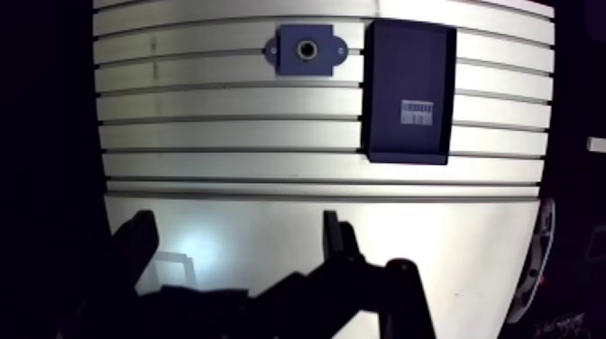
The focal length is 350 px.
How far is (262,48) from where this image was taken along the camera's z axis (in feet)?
1.587

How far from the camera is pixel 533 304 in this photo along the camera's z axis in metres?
1.660

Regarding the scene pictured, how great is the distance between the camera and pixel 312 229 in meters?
0.552

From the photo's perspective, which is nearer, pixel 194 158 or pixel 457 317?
pixel 194 158

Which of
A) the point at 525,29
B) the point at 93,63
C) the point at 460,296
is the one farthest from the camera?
the point at 460,296

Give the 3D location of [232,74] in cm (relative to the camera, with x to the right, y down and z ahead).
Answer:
(-10.1, -15.7, 49.6)

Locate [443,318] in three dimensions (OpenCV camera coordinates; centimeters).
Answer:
(28.4, 27.7, 60.2)

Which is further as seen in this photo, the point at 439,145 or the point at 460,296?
the point at 460,296

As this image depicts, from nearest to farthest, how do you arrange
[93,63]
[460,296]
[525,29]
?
[525,29], [93,63], [460,296]

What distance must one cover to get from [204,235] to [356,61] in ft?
1.220

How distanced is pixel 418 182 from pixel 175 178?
40.0 cm

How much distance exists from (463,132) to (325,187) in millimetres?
242

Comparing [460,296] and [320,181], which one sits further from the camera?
[460,296]

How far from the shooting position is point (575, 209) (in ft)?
4.874

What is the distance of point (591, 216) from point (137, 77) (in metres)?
2.260

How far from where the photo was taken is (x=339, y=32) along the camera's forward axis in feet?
1.543

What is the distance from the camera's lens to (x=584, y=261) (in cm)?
158.1

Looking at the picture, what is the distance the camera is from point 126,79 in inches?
19.75

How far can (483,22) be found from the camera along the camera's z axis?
45.0cm

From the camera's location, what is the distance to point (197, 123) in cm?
52.1

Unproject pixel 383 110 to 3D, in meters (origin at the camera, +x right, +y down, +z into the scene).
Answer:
(0.125, -0.101, 0.496)

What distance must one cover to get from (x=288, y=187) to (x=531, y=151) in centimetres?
43.2

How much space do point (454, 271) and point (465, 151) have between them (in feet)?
0.727
